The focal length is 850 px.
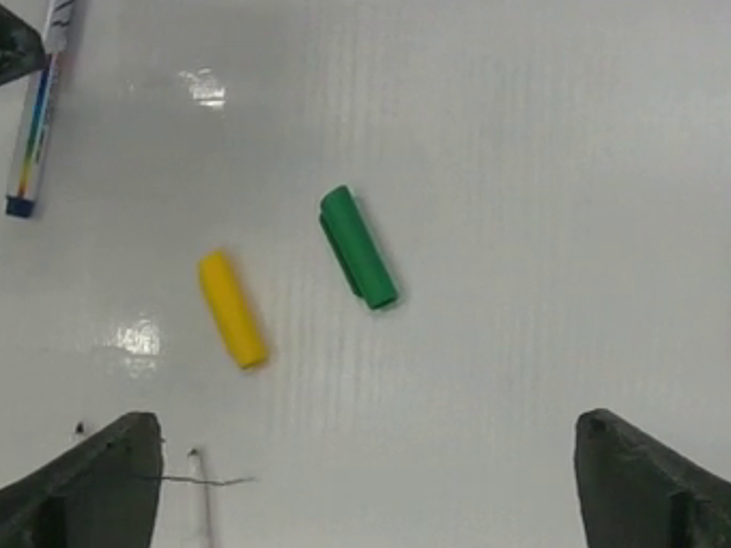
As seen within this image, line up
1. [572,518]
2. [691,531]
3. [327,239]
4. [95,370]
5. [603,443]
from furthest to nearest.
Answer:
1. [95,370]
2. [327,239]
3. [572,518]
4. [603,443]
5. [691,531]

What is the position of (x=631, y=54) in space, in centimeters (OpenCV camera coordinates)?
(8.4, -6.9, 27.0)

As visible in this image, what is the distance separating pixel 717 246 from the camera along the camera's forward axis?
0.26 meters

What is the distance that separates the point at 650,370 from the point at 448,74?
0.386 feet

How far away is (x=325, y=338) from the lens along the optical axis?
291 mm

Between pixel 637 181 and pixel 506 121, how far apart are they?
47mm

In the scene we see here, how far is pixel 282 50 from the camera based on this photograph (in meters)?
0.31

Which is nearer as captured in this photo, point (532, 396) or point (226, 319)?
point (532, 396)

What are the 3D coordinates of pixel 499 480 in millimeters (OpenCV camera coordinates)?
(43, 66, 267)

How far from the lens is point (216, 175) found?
0.31m

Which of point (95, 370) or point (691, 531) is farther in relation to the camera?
point (95, 370)

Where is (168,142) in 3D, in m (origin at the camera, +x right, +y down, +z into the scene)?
(-0.073, -0.048, 0.319)

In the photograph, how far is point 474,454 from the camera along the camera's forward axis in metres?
0.27

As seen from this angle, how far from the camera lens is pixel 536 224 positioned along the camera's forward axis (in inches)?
10.75

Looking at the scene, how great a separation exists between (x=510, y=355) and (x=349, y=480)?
0.226 feet

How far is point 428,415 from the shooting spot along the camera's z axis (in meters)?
0.28

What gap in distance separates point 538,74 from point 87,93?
0.567 ft

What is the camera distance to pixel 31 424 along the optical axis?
0.32m

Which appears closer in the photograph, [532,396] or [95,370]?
[532,396]

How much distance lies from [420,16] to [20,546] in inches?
9.53

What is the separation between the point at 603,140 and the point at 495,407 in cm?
9.1

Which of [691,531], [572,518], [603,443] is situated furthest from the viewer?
[572,518]

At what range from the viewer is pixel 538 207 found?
0.27 meters
